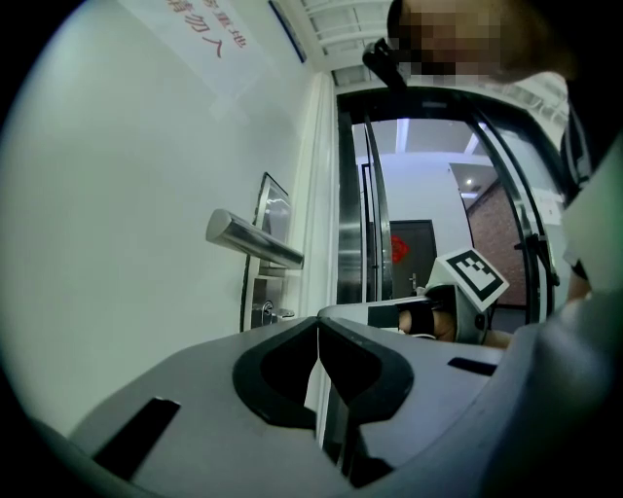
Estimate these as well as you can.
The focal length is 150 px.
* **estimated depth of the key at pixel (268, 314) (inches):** 7.4
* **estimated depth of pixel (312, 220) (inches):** 11.3
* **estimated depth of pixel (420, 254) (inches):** 141.3
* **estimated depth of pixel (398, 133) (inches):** 111.5
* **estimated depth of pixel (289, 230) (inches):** 10.2
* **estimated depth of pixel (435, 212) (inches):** 124.9
